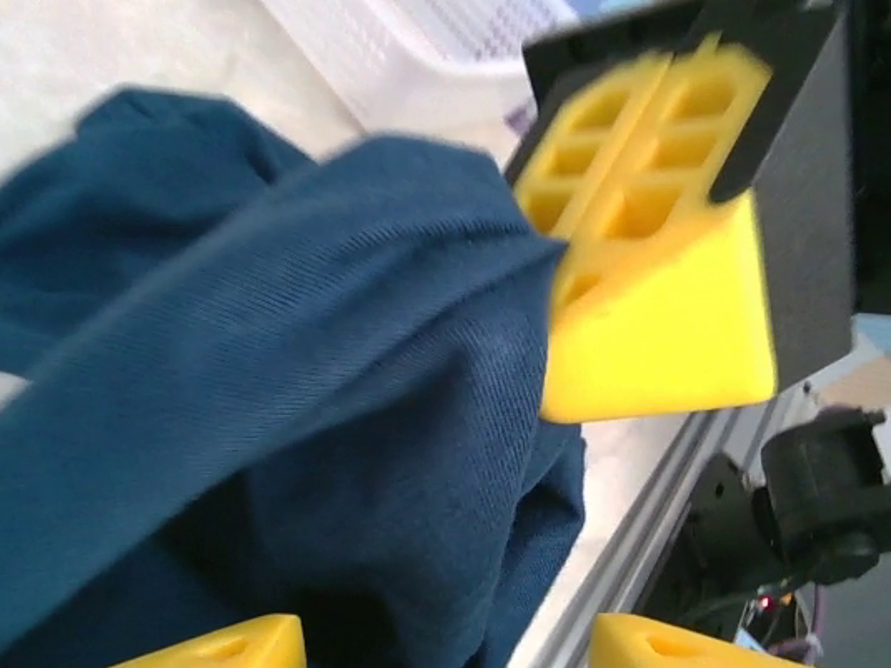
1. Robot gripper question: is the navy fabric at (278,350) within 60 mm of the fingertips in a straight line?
yes
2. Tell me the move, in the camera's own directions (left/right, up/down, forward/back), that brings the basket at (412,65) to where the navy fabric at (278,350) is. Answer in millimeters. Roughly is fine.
left 1 mm, then down 223 mm, then back 359 mm
